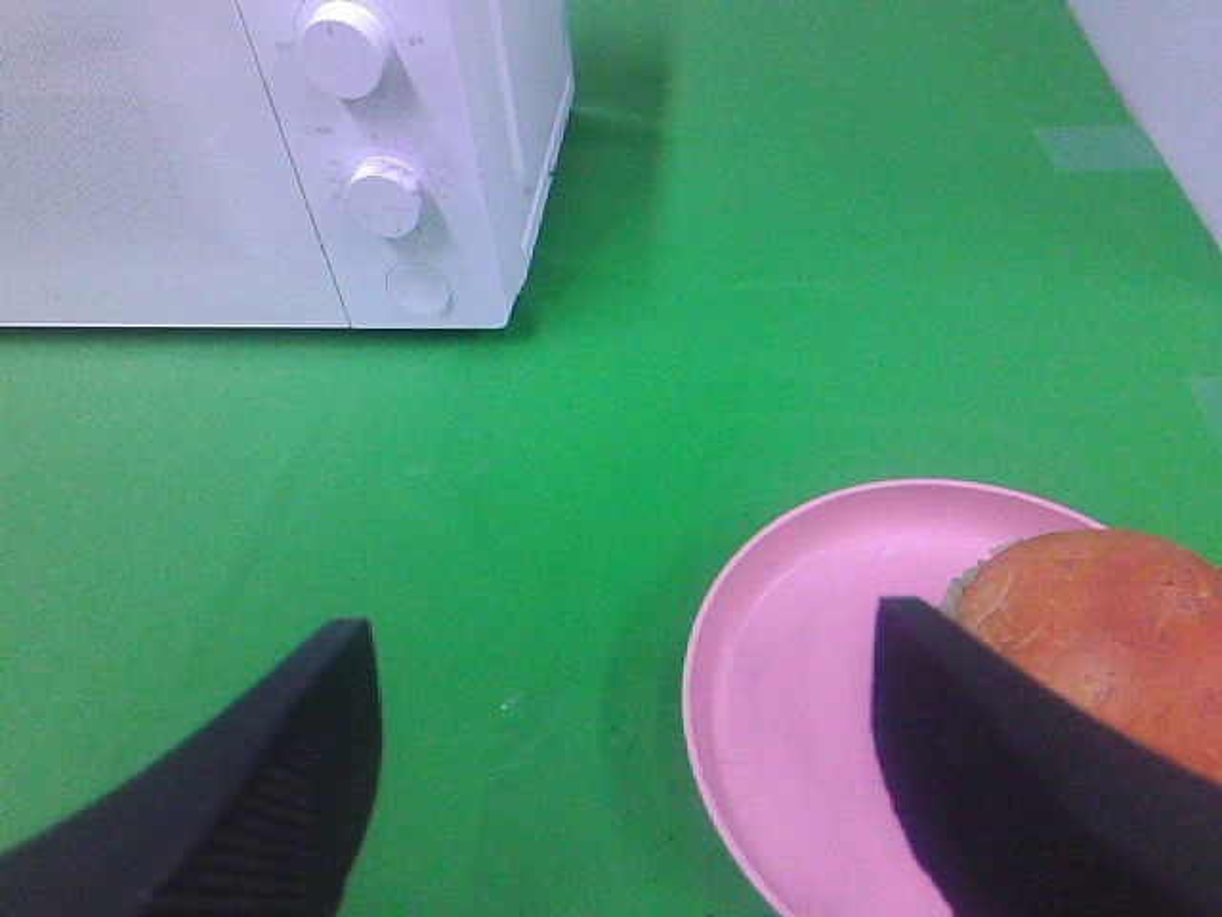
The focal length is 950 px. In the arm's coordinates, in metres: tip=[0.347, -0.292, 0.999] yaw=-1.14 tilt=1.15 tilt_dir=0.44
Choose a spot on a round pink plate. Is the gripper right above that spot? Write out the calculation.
Round pink plate: at (814, 686)
Going straight down, the gripper lands: below the picture
Error right in the picture: about 0.084 m
Error up in the picture: about 0.134 m
Picture right, in the arm's axes = (cos(yaw), sin(yaw)) = (cos(-1.14), sin(-1.14)) = (0.418, -0.909)
Picture up, in the arm's axes = (-sin(yaw), cos(yaw)) = (0.909, 0.418)
Move = error right * picture right + error up * picture up = 0.084 * (0.418, -0.909) + 0.134 * (0.909, 0.418) = (0.157, -0.020) m
New position = tip + move = (0.347, -0.292) + (0.157, -0.020) = (0.504, -0.312) m
Distance to move = sqrt(0.157^2 + (-0.020)^2) = 0.158 m
Lined up (within 0.02 m)? 0.158 >= 0.02, so no
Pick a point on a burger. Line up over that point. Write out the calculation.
Burger: at (1108, 621)
Going straight down, the gripper lands: below the picture
Error right in the picture: about 0.146 m
Error up in the picture: about 0.093 m
Picture right, in the arm's axes = (cos(yaw), sin(yaw)) = (cos(-1.14), sin(-1.14)) = (0.418, -0.909)
Picture up, in the arm's axes = (-sin(yaw), cos(yaw)) = (0.909, 0.418)
Move = error right * picture right + error up * picture up = 0.146 * (0.418, -0.909) + 0.093 * (0.909, 0.418) = (0.146, -0.094) m
New position = tip + move = (0.347, -0.292) + (0.146, -0.094) = (0.493, -0.386) m
Distance to move = sqrt(0.146^2 + (-0.094)^2) = 0.174 m
Lined up already (within 0.02 m)? 0.174 >= 0.02, so no
